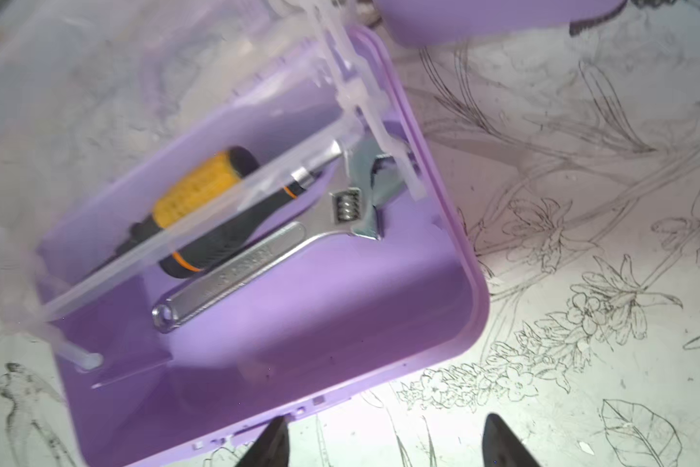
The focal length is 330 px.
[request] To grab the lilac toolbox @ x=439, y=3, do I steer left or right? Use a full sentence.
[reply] From the hand's current position, the lilac toolbox @ x=439, y=3 is to the right.
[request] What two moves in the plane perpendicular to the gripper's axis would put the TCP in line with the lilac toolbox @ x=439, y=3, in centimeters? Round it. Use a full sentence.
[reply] The in-plane displacement from the gripper axis to the lilac toolbox @ x=439, y=3 amounts to 3 cm to the right and 12 cm up.
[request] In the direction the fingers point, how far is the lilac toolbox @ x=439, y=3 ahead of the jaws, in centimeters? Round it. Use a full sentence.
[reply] Depth-wise, along the approach, the lilac toolbox @ x=439, y=3 lies in front of the fingers by 15 cm.
